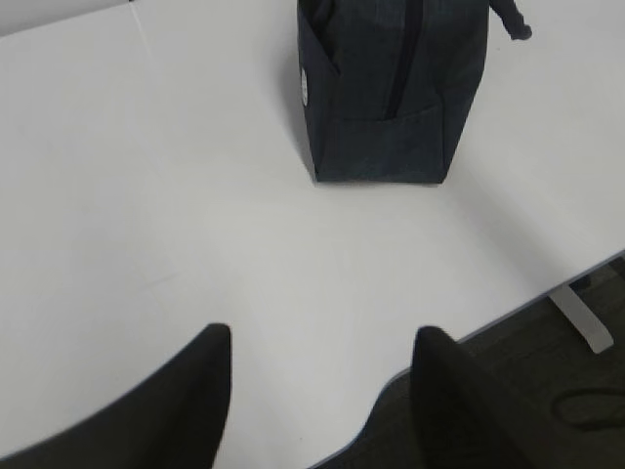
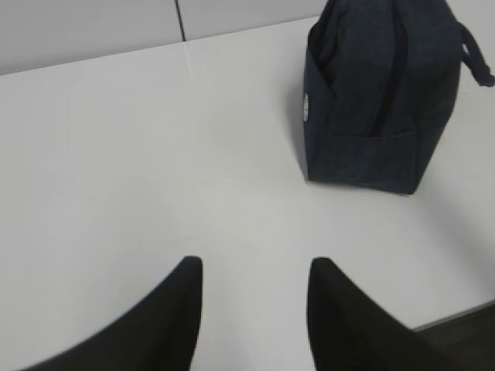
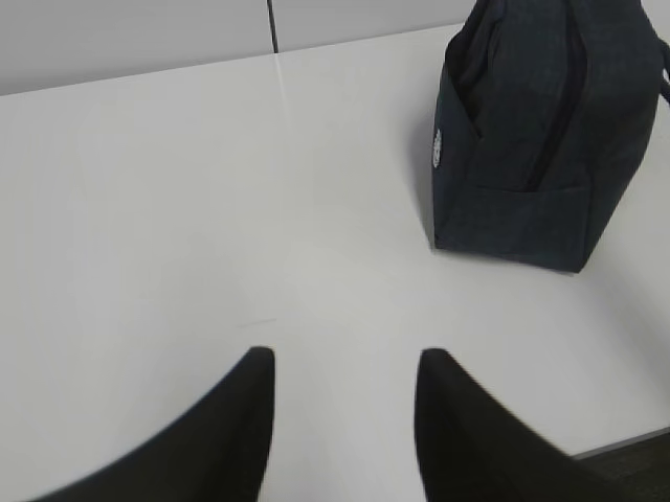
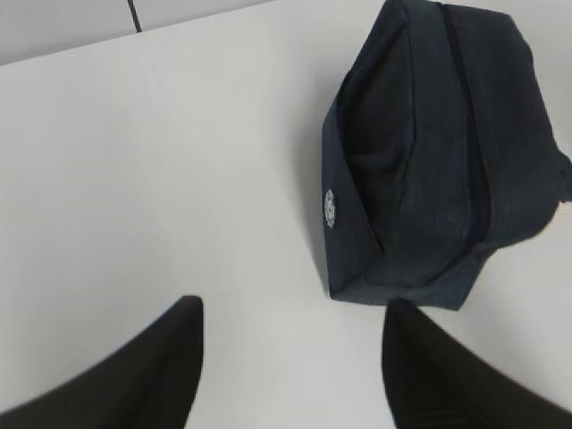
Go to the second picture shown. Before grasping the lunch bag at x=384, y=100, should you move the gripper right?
yes
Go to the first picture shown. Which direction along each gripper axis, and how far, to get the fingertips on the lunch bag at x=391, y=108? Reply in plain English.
Should be 60 mm right, 16 mm up and 296 mm forward.
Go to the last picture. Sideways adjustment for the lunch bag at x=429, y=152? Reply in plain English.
Maybe 88 mm right.
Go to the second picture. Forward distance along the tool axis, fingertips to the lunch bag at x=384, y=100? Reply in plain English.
That'd be 271 mm.
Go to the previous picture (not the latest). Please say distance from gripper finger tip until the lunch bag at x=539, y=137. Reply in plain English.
It measures 298 mm.
